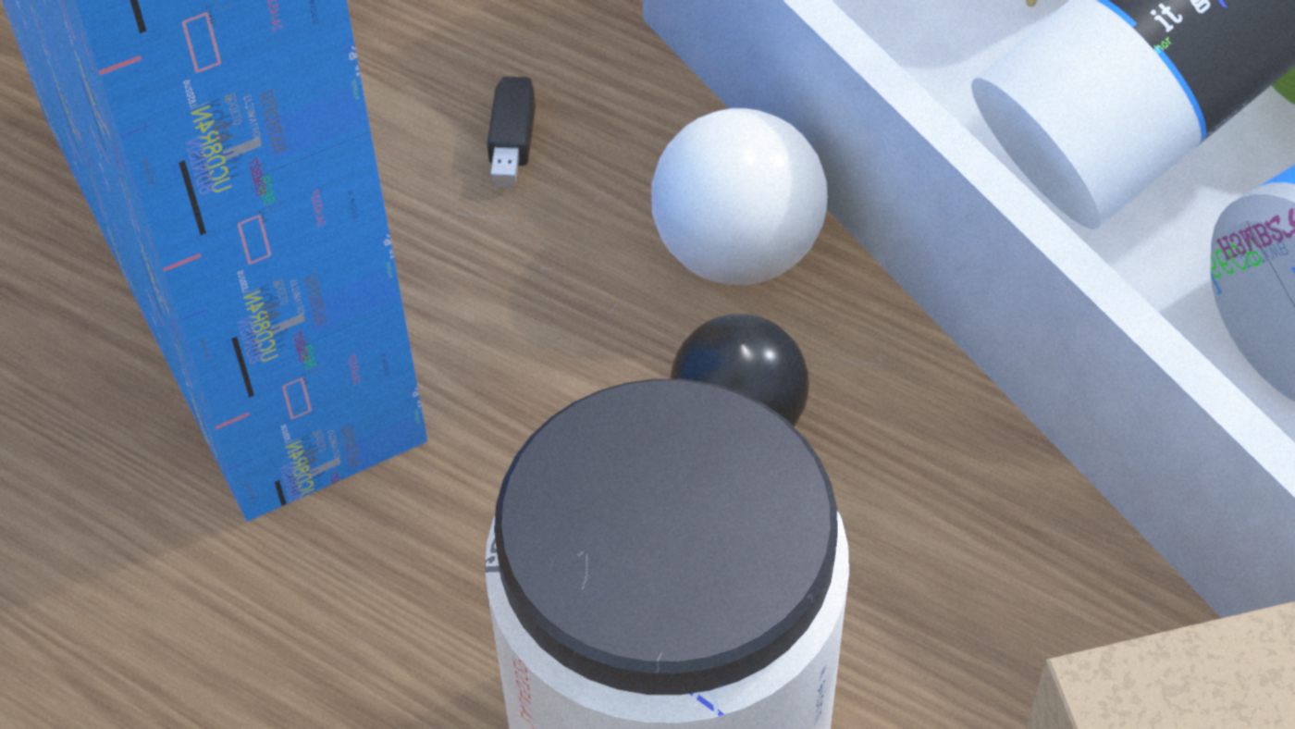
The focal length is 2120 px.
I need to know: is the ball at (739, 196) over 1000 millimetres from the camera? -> no
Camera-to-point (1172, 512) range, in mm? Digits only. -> 619
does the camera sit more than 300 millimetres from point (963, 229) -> yes
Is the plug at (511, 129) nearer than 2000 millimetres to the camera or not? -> yes
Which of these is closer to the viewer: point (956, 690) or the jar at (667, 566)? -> jar at (667, 566)
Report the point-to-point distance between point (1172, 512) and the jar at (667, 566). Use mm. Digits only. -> 194
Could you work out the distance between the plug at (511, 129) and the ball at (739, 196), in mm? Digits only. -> 106
